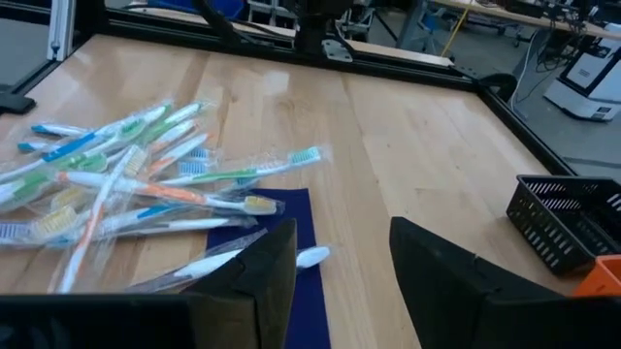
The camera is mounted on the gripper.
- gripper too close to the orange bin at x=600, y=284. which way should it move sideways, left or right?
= left
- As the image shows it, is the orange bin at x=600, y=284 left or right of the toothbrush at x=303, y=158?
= right
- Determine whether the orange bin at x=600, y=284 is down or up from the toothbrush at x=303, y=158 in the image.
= down
